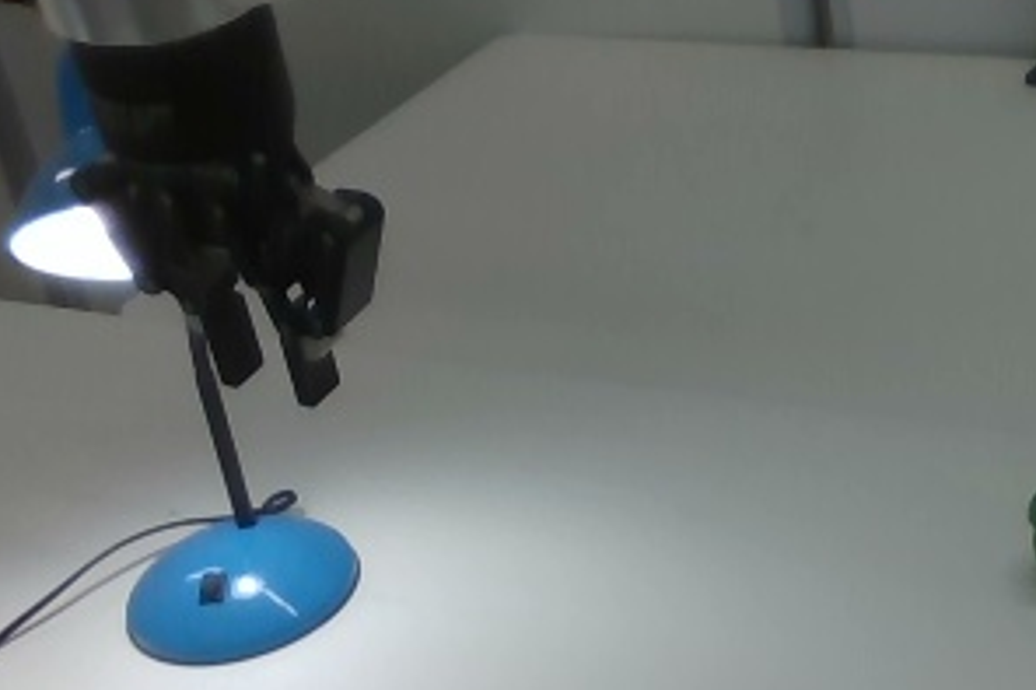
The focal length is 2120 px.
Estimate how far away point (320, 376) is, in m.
0.884
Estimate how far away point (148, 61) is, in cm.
77.6
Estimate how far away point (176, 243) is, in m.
0.853
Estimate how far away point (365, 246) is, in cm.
83.9
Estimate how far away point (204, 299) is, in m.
0.878
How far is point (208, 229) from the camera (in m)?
0.848
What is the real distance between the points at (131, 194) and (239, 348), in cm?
7.9
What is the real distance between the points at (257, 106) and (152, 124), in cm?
3.9
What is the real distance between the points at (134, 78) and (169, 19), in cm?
3.2
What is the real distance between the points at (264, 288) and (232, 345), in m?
0.062
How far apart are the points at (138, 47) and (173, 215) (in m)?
0.084
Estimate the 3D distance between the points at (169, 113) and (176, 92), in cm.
0.9
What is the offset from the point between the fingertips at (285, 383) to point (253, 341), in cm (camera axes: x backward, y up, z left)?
-0.4, 1.8, 1.4
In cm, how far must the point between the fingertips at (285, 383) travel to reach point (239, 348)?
2.4
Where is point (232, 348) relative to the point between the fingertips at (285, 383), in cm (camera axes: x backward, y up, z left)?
0.8, 1.4, 2.0
